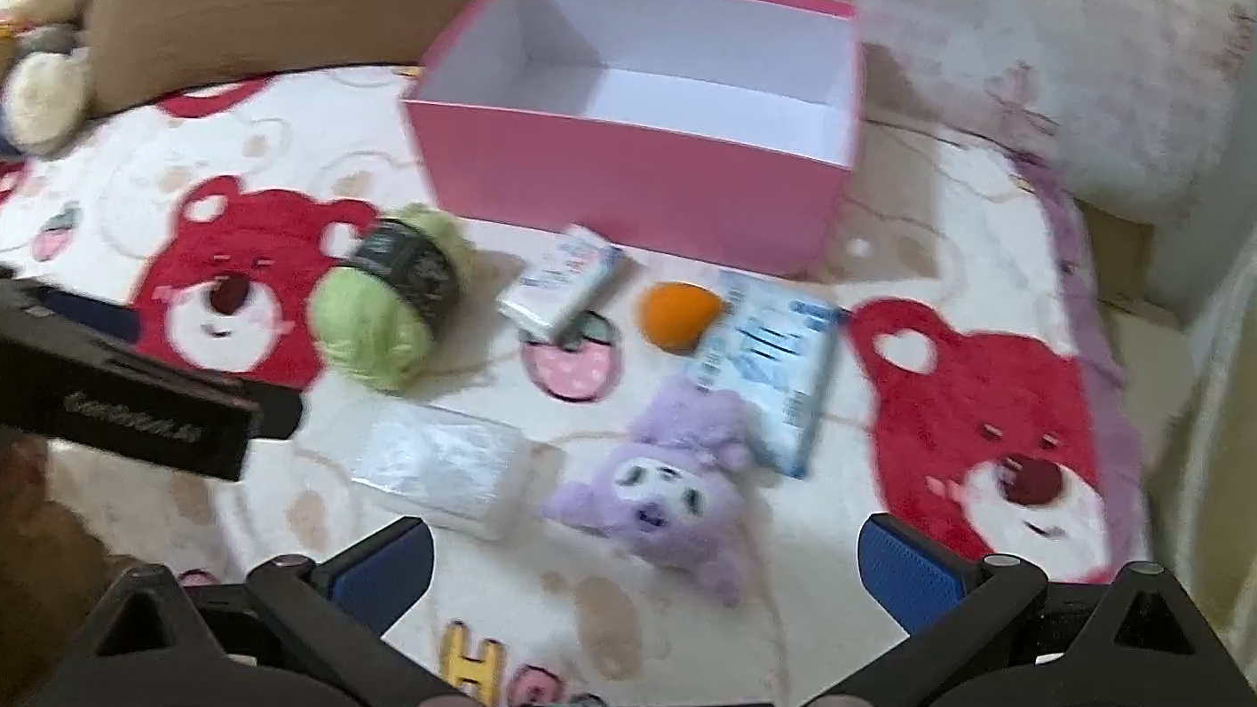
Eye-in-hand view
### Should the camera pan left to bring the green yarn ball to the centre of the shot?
yes

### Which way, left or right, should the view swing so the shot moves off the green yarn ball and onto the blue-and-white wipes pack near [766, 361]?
right

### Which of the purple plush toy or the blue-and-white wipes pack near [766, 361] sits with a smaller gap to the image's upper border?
the blue-and-white wipes pack

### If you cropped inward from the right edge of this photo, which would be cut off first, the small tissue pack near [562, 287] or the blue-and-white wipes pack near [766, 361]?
the blue-and-white wipes pack

